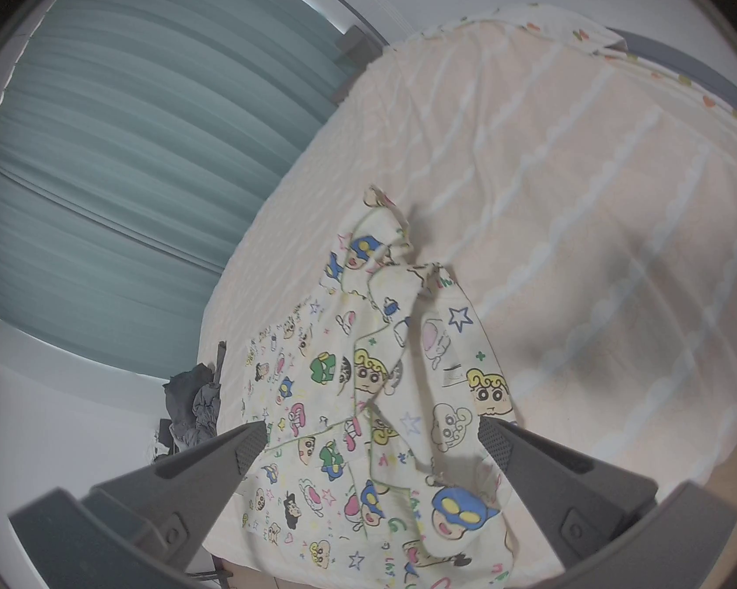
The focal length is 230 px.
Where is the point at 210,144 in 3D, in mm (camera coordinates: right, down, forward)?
(-911, -890, 1013)

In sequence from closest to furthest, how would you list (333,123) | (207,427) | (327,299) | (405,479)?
(405,479) < (327,299) < (207,427) < (333,123)

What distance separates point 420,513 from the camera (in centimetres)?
12.9

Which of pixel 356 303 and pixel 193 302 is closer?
pixel 356 303

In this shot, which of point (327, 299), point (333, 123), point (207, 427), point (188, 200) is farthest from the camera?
point (188, 200)

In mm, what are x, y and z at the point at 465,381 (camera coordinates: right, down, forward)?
(86, 76, 182)

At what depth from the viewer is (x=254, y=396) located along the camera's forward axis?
1.446 ft

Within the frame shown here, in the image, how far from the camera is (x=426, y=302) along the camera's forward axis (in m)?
0.23

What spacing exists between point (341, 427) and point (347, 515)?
0.11m

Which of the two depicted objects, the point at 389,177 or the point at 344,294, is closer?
the point at 344,294

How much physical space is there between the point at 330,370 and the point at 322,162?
698 mm

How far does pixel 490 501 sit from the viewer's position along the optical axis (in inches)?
4.67

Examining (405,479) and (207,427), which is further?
(207,427)

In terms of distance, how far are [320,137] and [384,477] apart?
3.726 feet

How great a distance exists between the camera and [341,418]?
0.832 ft

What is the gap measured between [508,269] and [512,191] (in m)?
0.10

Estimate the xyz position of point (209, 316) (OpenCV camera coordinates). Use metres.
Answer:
(-0.961, 0.118, 1.188)

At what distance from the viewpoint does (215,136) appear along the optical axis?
1.00 m

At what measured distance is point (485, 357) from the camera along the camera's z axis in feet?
0.59

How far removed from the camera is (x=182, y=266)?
1.37 m

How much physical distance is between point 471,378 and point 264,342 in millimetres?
450

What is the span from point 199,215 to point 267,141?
2.106 ft

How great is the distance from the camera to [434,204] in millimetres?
291
